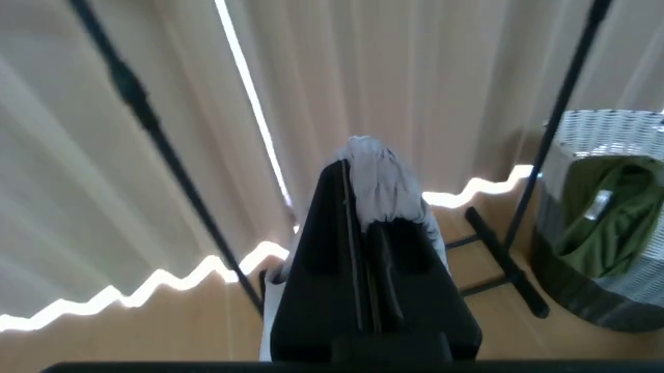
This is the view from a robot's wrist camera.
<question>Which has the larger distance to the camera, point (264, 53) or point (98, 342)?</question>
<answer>point (98, 342)</answer>
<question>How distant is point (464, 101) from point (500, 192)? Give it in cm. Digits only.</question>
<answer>46.2</answer>
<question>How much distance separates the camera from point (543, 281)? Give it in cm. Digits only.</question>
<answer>96.0</answer>
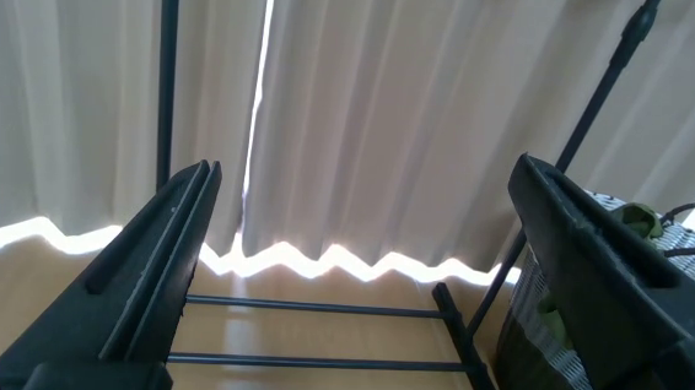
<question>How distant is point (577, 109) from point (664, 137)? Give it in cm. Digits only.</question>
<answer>32.8</answer>
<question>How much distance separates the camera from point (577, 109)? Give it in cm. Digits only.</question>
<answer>102.8</answer>
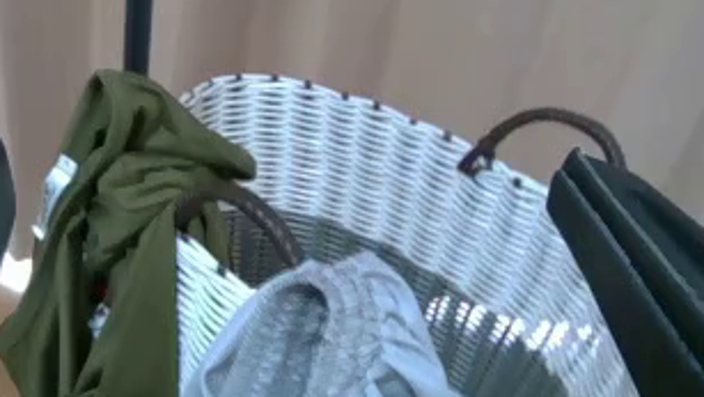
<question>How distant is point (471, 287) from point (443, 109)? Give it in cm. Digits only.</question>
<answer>43.5</answer>
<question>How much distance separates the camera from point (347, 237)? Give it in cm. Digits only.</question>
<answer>75.3</answer>
